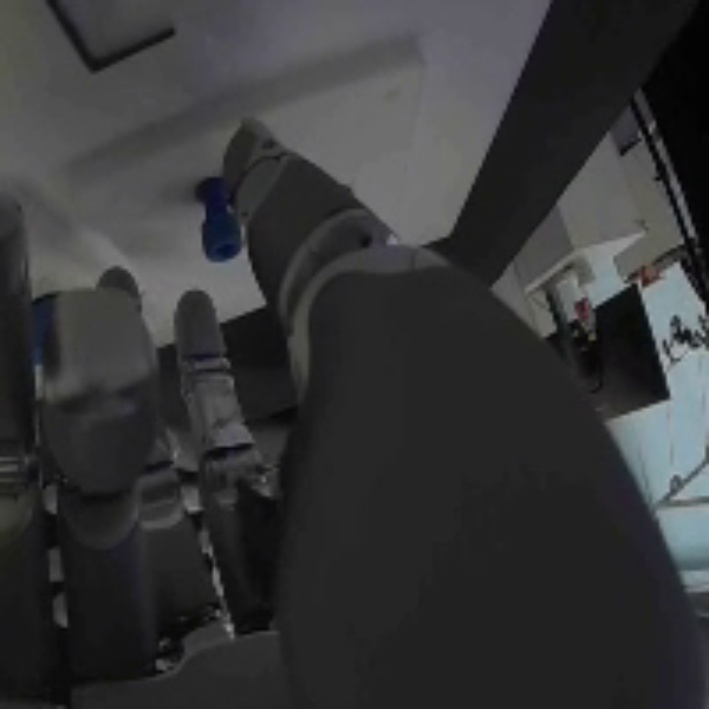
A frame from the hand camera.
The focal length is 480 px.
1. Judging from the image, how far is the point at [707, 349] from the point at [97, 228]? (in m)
3.70 meters
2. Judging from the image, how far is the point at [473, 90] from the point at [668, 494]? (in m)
4.05 meters
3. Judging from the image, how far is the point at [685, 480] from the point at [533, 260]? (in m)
2.68 meters
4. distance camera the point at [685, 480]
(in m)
3.09 meters
